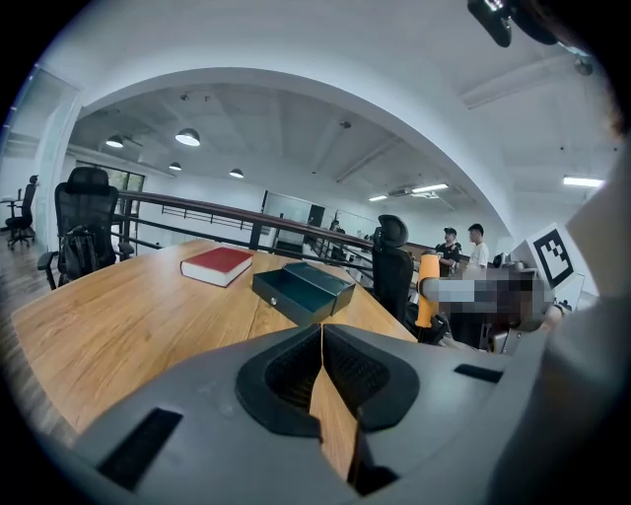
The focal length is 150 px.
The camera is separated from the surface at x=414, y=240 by 467.3 centimeters.
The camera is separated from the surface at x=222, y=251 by 58.2 centimeters.
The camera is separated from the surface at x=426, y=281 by 14.8 centimeters.
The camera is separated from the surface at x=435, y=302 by 14.4 centimeters.
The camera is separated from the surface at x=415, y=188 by 365.4 centimeters.
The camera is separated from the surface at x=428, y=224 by 432.6 centimeters.
